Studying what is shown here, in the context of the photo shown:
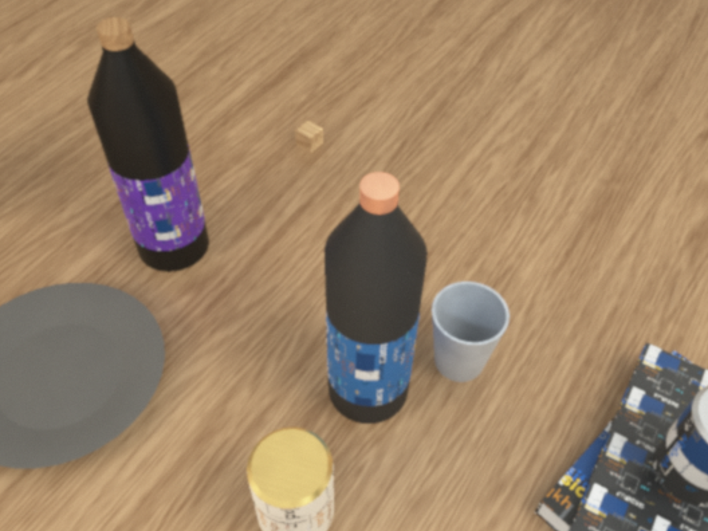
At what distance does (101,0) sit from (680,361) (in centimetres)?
108.1

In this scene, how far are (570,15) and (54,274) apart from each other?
3.093 feet

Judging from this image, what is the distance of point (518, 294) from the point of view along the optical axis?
0.885 m

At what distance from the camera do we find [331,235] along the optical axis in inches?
24.37

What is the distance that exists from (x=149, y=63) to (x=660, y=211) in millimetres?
676

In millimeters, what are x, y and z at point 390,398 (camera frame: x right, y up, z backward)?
(38, -136, -743)

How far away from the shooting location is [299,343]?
2.746 ft

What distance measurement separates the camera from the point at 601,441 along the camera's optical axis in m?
0.731

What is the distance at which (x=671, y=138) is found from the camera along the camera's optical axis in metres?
1.069

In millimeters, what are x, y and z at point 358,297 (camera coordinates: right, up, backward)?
(4, -26, -602)

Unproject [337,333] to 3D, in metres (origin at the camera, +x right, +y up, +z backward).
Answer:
(-0.015, -0.062, -0.666)

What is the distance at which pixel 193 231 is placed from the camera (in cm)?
87.1

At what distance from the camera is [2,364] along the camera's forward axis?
811 mm

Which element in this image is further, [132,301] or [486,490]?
[132,301]

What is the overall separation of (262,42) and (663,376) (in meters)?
0.808

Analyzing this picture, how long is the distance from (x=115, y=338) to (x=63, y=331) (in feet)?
0.202

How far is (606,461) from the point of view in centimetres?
70.3

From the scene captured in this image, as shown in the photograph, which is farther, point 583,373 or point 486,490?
point 583,373

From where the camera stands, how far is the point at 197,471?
74.0cm

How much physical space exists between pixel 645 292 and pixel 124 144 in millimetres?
627
